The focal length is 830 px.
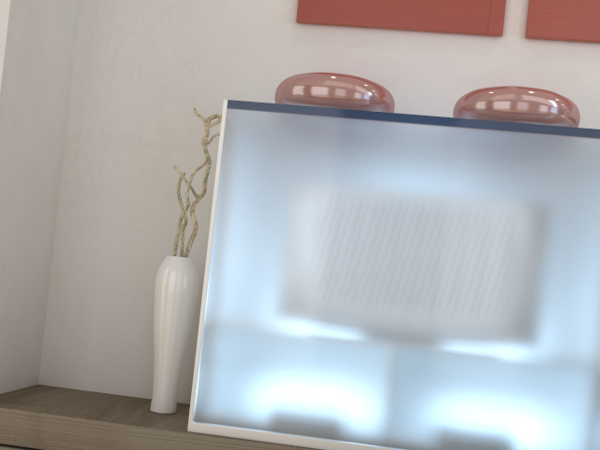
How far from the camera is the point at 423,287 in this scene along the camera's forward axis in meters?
3.32

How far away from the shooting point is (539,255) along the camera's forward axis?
3.27 m

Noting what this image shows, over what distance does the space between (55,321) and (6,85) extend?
4.09 ft

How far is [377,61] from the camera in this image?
4.11 metres

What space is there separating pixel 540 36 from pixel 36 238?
2.62 meters

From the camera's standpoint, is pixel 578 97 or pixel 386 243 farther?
pixel 578 97

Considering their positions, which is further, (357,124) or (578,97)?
(578,97)

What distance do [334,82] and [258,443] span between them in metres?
1.53

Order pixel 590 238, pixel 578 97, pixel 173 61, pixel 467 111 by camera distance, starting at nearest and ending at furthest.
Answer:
1. pixel 590 238
2. pixel 467 111
3. pixel 578 97
4. pixel 173 61

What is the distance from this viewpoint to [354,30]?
4135 mm

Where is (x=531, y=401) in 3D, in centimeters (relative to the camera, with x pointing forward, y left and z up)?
(323, -91, -69)

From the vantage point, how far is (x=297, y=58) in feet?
13.6

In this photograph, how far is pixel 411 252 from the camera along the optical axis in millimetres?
3337

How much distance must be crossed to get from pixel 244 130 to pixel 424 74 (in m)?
1.09

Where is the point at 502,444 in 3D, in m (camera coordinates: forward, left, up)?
(3.23, -0.80, -0.87)

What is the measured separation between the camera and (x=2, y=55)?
360 centimetres

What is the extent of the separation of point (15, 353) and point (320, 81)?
194 centimetres

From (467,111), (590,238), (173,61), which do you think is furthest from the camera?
(173,61)

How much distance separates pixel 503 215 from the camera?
10.8 feet

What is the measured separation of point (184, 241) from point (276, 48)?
42.8 inches

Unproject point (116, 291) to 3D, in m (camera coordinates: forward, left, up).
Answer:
(4.19, 0.93, -0.34)

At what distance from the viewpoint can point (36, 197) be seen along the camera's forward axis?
4.01m

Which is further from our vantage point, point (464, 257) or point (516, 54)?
point (516, 54)
